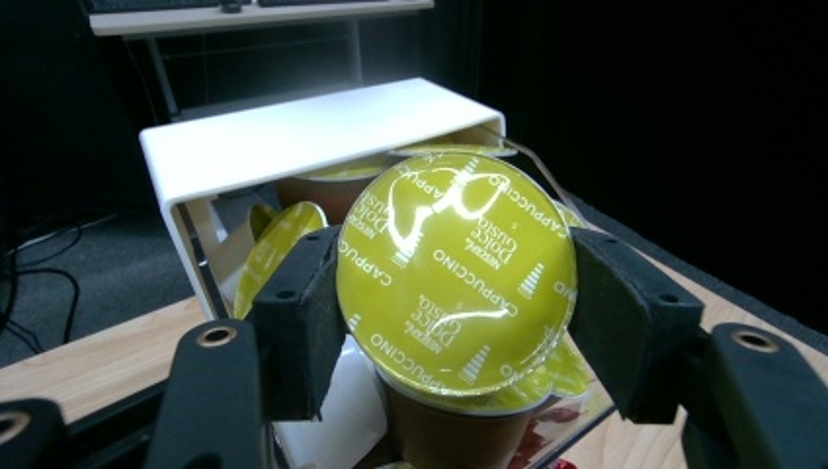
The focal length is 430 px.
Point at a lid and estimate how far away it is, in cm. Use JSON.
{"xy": [455, 266], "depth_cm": 8.8}
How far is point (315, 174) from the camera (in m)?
0.15
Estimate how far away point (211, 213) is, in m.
0.14
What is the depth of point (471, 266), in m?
0.09
